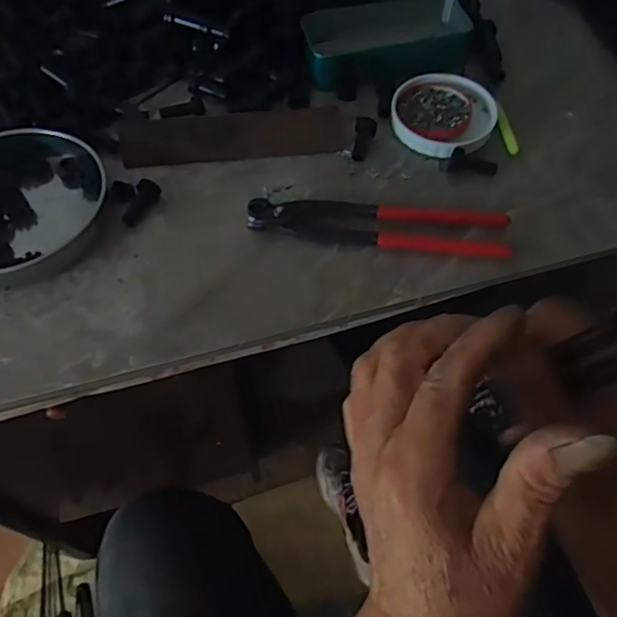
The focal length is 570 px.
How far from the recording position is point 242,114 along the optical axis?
0.49 metres

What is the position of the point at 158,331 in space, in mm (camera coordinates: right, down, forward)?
(-105, 16, 399)

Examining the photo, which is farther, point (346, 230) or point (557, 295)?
point (557, 295)

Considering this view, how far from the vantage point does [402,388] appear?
0.23 metres

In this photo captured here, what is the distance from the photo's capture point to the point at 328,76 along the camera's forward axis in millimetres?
526

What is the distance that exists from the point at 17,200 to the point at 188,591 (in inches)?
13.73

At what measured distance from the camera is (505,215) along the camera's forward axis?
17.61 inches

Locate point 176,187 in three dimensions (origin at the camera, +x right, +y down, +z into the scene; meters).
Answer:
(-0.109, -0.100, 0.471)

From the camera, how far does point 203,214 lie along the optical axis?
1.490ft

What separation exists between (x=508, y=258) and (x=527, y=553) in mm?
268

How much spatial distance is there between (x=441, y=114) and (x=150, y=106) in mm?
261

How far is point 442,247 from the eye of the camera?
0.43 m

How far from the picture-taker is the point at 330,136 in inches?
19.27

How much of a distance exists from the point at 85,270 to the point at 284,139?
197mm

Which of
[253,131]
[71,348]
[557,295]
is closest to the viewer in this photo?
[71,348]

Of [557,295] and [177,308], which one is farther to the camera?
[557,295]

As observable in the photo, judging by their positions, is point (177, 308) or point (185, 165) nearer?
point (177, 308)

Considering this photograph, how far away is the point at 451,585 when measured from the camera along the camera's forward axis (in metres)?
0.20

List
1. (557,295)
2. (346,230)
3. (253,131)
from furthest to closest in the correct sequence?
(557,295) > (253,131) > (346,230)

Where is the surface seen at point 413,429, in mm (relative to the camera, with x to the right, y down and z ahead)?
(39, 45, 209)

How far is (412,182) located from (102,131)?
10.47 inches

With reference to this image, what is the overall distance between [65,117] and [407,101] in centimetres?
30.1

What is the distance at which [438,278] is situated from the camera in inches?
16.59
